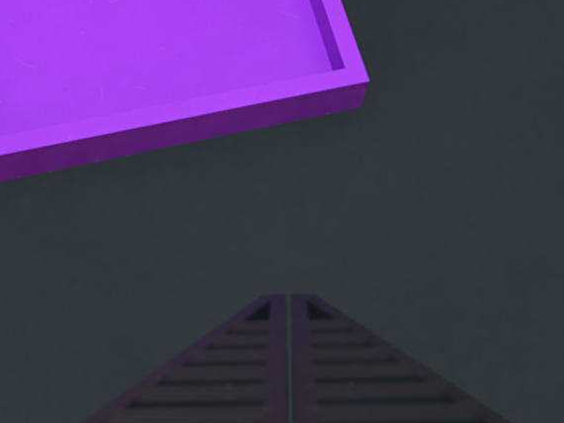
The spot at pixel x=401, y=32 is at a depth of 204 mm.
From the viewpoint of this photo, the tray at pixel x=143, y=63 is 191 mm away.
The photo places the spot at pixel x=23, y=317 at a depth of 162 mm.
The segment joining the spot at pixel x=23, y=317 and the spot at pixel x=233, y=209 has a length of 73 mm.
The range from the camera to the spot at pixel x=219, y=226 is 174 mm.
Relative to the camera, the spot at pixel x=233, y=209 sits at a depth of 177 mm.
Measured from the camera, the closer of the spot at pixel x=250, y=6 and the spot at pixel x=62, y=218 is the spot at pixel x=62, y=218.
